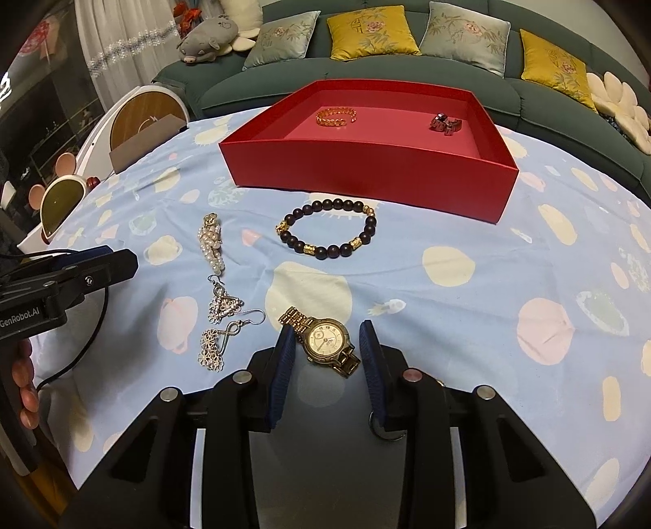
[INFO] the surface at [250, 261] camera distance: 16.6 cm
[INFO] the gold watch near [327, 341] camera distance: 11.5 cm
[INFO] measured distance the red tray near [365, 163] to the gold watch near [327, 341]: 12.0 cm
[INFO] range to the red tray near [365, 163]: 16.3 cm
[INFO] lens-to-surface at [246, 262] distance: 16.6 cm
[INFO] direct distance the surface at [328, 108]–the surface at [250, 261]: 30.8 cm
